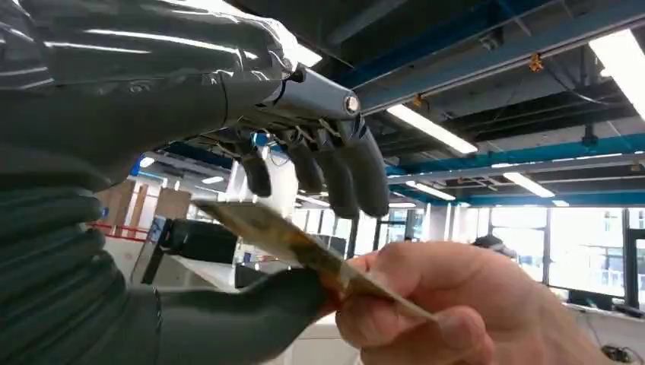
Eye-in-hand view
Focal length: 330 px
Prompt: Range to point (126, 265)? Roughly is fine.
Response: I'd say 1.36 m.

